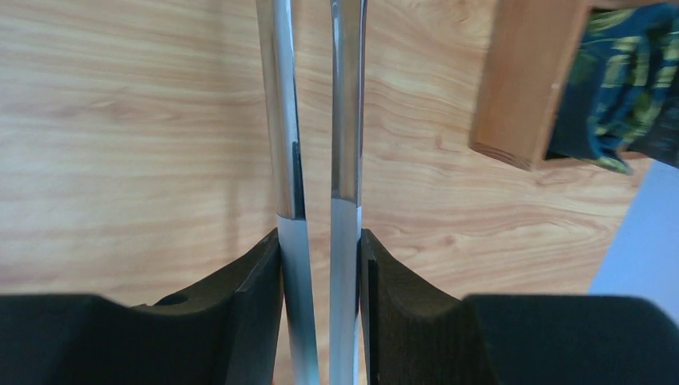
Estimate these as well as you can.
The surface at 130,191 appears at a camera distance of 6.0 inches.
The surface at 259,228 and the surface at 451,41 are 6.0 inches apart.
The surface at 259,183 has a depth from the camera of 7.0 inches.
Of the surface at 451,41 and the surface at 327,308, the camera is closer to the surface at 451,41.
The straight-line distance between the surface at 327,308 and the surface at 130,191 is 5.6 inches.
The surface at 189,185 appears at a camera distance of 6.5 inches.
